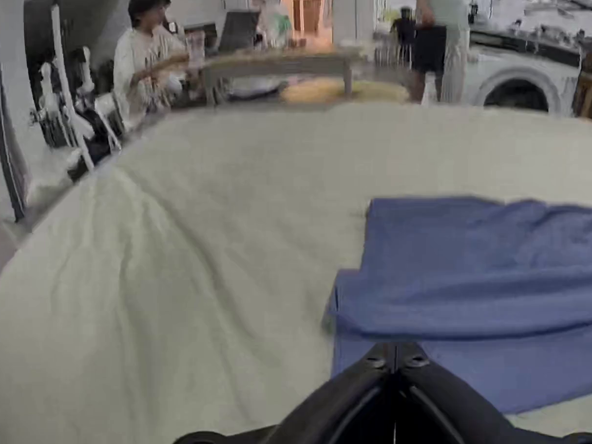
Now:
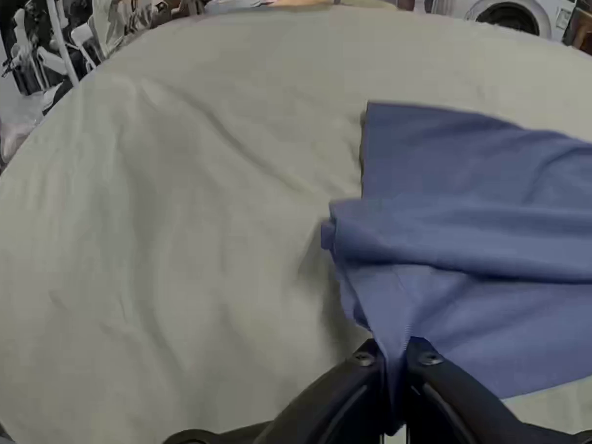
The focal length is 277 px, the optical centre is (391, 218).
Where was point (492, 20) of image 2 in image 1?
[501, 99]
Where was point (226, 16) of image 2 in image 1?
[239, 111]
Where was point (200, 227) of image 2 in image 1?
[209, 406]
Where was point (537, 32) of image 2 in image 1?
[545, 105]
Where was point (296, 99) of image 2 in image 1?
[299, 250]
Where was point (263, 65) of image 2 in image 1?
[267, 194]
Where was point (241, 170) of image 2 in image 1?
[245, 346]
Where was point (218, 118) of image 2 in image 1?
[220, 270]
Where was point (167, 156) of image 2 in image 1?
[171, 311]
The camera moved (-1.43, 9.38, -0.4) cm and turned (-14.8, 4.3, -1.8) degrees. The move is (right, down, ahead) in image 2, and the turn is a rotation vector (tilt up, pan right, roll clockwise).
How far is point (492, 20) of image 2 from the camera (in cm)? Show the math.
In image 1: (501, 99)
Lens distortion: too large to triangulate
Depth by eye ≈ 102.5 cm
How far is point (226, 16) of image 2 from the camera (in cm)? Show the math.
In image 1: (239, 111)
Lens distortion: too large to triangulate
Depth by eye ≈ 59.3 cm
